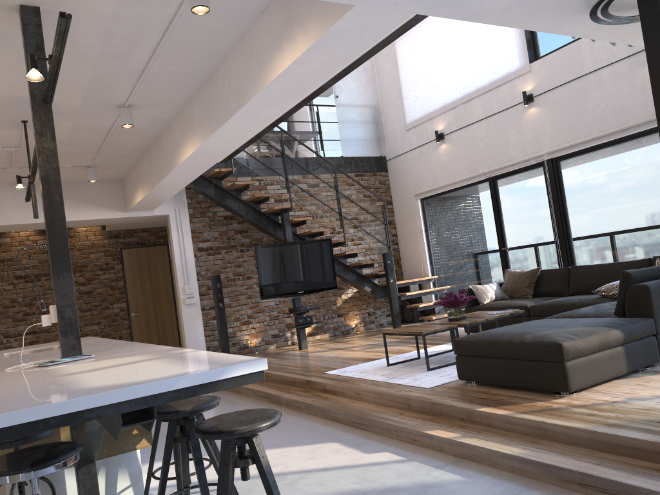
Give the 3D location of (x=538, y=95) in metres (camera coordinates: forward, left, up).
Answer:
(7.27, -2.65, 2.04)

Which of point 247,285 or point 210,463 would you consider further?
point 247,285

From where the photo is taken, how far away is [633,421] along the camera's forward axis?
9.53 ft

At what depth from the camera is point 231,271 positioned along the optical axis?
27.9ft

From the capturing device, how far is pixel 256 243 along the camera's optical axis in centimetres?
873

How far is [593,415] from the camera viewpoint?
3099 mm

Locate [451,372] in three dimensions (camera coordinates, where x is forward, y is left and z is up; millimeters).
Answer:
(4815, -1024, -982)

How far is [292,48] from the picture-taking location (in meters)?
3.33

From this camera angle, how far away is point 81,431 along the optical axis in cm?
261

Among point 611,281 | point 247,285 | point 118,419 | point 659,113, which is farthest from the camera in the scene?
point 247,285

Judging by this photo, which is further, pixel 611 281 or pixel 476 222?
pixel 476 222

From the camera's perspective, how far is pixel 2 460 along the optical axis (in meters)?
2.11

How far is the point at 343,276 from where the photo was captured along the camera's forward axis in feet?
28.9

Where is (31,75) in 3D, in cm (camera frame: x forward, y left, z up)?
(259, 135, 82)

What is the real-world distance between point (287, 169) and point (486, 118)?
2.89 meters

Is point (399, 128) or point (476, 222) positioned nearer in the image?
point (476, 222)

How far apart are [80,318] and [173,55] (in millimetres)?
6188

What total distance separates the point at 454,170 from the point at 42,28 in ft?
20.9

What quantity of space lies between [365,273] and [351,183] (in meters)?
1.55

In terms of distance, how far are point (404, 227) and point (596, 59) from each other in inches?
164

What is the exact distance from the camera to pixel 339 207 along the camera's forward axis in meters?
8.39

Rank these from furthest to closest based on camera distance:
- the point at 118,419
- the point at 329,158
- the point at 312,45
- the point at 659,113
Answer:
the point at 329,158 > the point at 312,45 > the point at 659,113 > the point at 118,419

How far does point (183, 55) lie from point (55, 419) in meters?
3.20
